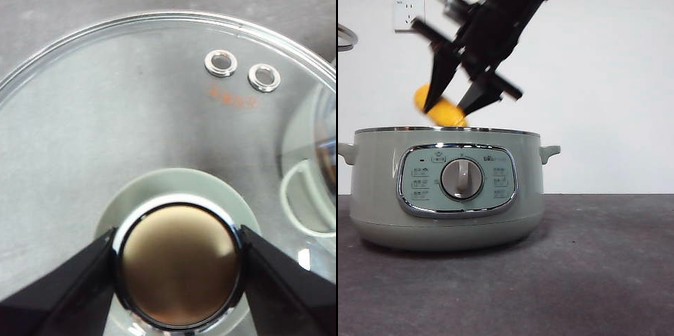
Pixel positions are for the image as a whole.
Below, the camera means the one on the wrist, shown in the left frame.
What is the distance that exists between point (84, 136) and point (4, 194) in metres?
0.136

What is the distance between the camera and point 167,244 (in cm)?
10.6

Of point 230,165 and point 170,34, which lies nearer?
point 230,165

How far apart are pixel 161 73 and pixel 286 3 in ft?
0.677

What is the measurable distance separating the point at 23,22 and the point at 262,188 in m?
0.447

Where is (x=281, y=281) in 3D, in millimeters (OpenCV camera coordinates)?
(29, 29, 87)

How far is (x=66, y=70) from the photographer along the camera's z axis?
1.700 feet

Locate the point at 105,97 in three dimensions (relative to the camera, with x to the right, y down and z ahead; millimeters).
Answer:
(-90, -103, 499)

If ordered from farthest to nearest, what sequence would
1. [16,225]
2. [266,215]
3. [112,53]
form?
[112,53], [16,225], [266,215]

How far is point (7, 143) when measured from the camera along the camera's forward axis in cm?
50.3

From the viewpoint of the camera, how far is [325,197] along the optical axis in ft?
1.083

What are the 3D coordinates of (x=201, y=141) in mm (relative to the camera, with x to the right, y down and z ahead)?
(45, -36, 464)

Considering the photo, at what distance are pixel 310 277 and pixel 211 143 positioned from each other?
1.241ft

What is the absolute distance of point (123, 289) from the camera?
0.348 ft

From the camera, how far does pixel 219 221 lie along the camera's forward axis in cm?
10.8

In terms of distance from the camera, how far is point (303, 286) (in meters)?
0.084

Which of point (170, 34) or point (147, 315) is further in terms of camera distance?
point (170, 34)

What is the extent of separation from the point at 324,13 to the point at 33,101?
0.437 meters

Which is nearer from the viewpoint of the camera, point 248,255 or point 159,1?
point 248,255

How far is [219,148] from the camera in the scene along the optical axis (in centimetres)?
45.8

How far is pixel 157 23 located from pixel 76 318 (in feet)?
0.527

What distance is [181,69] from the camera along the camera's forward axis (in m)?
0.493

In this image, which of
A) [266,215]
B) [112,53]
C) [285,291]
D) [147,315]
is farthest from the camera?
[112,53]
